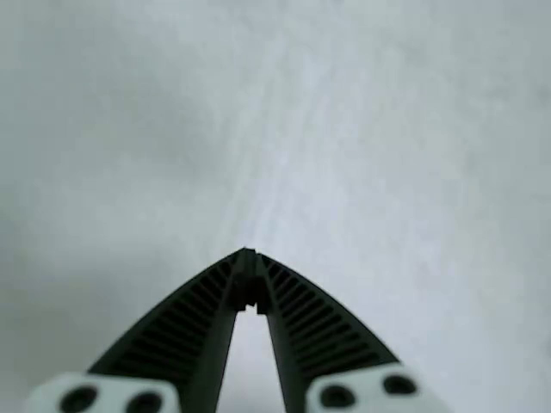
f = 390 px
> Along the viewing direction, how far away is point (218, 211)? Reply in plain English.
Point (218, 211) is at a depth of 18.0 centimetres.
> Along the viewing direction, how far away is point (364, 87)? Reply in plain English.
Point (364, 87) is at a depth of 16.5 centimetres.
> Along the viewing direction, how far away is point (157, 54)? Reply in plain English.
Point (157, 54) is at a depth of 16.6 centimetres.
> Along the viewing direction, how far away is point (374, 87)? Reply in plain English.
Point (374, 87) is at a depth of 16.4 centimetres.
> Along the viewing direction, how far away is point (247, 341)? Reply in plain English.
Point (247, 341) is at a depth of 19.3 centimetres.
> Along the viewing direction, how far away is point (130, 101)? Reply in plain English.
Point (130, 101) is at a depth of 17.1 centimetres.
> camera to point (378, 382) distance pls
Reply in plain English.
The estimated depth of point (378, 382) from the camera is 7.5 centimetres.
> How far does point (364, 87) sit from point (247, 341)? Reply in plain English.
The straight-line distance between point (247, 341) and point (364, 87) is 13.1 centimetres.
